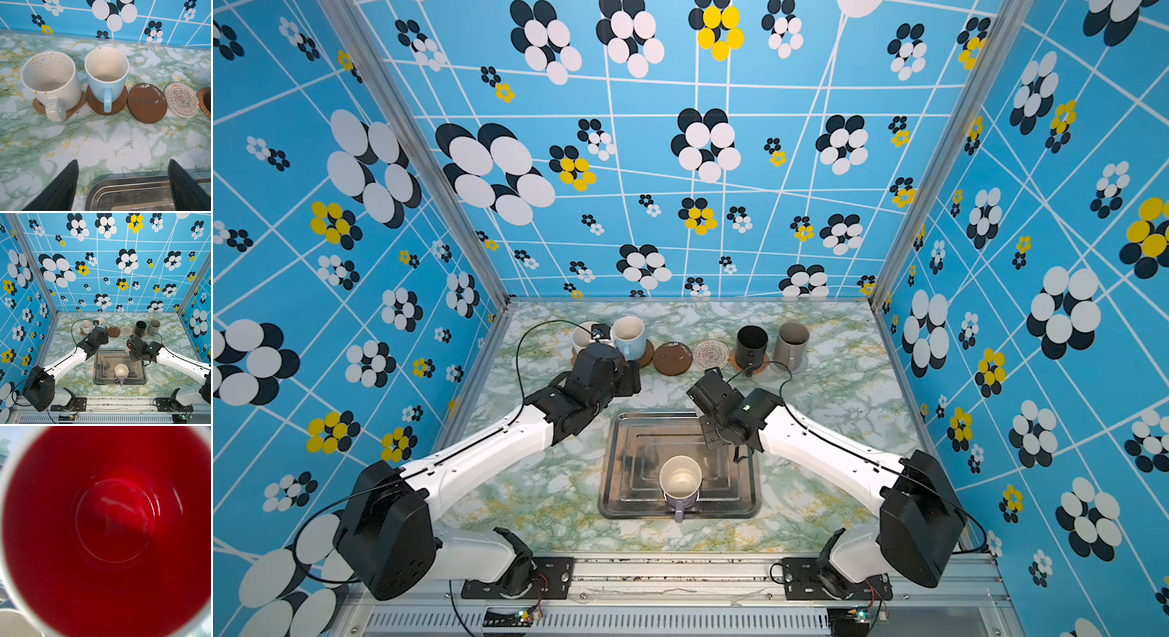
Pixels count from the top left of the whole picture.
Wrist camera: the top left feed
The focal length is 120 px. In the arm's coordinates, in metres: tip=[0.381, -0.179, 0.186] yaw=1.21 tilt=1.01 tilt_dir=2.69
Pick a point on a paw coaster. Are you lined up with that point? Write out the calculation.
Paw coaster: at (74, 109)
Going straight down, the gripper lands at: (109, 171)
Offset right in the picture ≈ -0.090 m
Offset up in the picture ≈ 0.120 m
Picture right, in the arm's axes = (cos(yaw), sin(yaw)) = (cos(1.21), sin(1.21)) = (0.353, 0.936)
Picture up, in the arm's axes = (-sin(yaw), cos(yaw)) = (-0.936, 0.353)
Move = offset right × picture right + offset up × picture up = -0.090 × (0.353, 0.936) + 0.120 × (-0.936, 0.353) = (-0.144, -0.042) m
Target = tip + move = (0.381, -0.179) + (-0.144, -0.042) = (0.237, -0.221) m
Length of the move = √((-0.144)² + (-0.042)²) = 0.150 m
Lined up (within 0.02 m)? 0.150 ≥ 0.02, so no
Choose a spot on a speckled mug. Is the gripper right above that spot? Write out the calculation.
Speckled mug: at (48, 80)
Going straight down, the gripper lands at: (109, 171)
Offset right in the picture ≈ -0.152 m
Offset up in the picture ≈ 0.171 m
Picture right, in the arm's axes = (cos(yaw), sin(yaw)) = (cos(1.21), sin(1.21)) = (0.353, 0.936)
Picture up, in the arm's axes = (-sin(yaw), cos(yaw)) = (-0.936, 0.353)
Move = offset right × picture right + offset up × picture up = -0.152 × (0.353, 0.936) + 0.171 × (-0.936, 0.353) = (-0.214, -0.082) m
Target = tip + move = (0.381, -0.179) + (-0.214, -0.082) = (0.167, -0.261) m
Length of the move = √((-0.214)² + (-0.082)²) = 0.229 m
Lined up (within 0.02 m)? 0.229 ≥ 0.02, so no
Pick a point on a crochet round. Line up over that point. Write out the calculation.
Crochet round: at (182, 99)
Going straight down, the gripper lands at: (109, 171)
Offset right in the picture ≈ 0.198 m
Offset up in the picture ≈ 0.166 m
Picture right, in the arm's axes = (cos(yaw), sin(yaw)) = (cos(1.21), sin(1.21)) = (0.353, 0.936)
Picture up, in the arm's axes = (-sin(yaw), cos(yaw)) = (-0.936, 0.353)
Move = offset right × picture right + offset up × picture up = 0.198 × (0.353, 0.936) + 0.166 × (-0.936, 0.353) = (-0.085, 0.244) m
Target = tip + move = (0.381, -0.179) + (-0.085, 0.244) = (0.296, 0.065) m
Length of the move = √((-0.085)² + 0.244²) = 0.258 m
Already lined up (within 0.02 m)? 0.258 ≥ 0.02, so no
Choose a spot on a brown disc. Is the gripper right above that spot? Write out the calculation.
Brown disc: at (94, 107)
Going straight down, the gripper lands at: (109, 171)
Offset right in the picture ≈ -0.043 m
Offset up in the picture ≈ 0.126 m
Picture right, in the arm's axes = (cos(yaw), sin(yaw)) = (cos(1.21), sin(1.21)) = (0.353, 0.936)
Picture up, in the arm's axes = (-sin(yaw), cos(yaw)) = (-0.936, 0.353)
Move = offset right × picture right + offset up × picture up = -0.043 × (0.353, 0.936) + 0.126 × (-0.936, 0.353) = (-0.133, 0.004) m
Target = tip + move = (0.381, -0.179) + (-0.133, 0.004) = (0.248, -0.175) m
Length of the move = √((-0.133)² + 0.004²) = 0.133 m
Lined up (within 0.02 m)? 0.133 ≥ 0.02, so no
